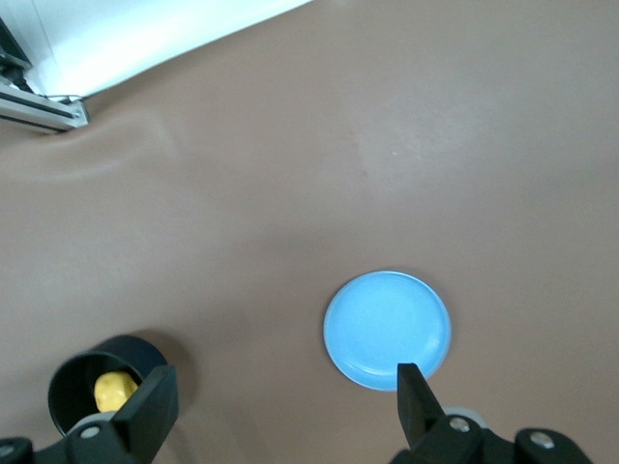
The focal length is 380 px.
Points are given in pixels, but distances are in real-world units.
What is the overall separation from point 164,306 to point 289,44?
1.573ft

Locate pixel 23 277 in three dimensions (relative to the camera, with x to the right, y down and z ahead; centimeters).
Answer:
(-51.0, 7.9, 65.6)

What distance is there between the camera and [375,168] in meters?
0.593

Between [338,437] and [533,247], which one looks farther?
[338,437]

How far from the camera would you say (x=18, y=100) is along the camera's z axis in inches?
19.35

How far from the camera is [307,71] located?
58.4 centimetres

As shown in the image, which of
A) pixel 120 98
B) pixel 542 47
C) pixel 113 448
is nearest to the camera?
pixel 113 448

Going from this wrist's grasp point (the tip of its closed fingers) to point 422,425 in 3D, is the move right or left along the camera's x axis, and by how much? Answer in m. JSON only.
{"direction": "right", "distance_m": 0.045}

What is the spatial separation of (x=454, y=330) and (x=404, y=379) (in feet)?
1.721

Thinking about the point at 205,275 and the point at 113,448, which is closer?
the point at 113,448

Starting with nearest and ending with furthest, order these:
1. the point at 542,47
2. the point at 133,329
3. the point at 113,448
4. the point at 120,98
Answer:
the point at 113,448 → the point at 542,47 → the point at 120,98 → the point at 133,329

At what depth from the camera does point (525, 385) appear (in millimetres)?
610

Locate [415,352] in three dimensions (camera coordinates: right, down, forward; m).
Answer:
(0.168, 0.193, 0.607)

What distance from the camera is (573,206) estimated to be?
22.66 inches

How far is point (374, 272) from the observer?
0.597 metres

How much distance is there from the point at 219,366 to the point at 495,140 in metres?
0.587

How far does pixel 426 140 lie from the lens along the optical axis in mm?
582

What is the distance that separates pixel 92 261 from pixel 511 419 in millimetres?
760

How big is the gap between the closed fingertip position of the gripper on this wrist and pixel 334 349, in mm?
466

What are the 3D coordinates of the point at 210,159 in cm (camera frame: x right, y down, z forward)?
(-16.6, -12.0, 61.1)

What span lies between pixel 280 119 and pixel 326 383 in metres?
0.445

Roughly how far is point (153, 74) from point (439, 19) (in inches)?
18.00

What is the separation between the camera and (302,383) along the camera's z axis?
0.639 metres

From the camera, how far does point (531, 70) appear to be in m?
0.560

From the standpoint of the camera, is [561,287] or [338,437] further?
[338,437]

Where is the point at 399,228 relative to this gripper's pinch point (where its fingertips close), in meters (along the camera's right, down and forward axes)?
(0.152, -0.068, 0.436)

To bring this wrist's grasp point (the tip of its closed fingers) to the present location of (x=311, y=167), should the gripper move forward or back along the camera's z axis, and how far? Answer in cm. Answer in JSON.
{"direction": "forward", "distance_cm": 43.6}
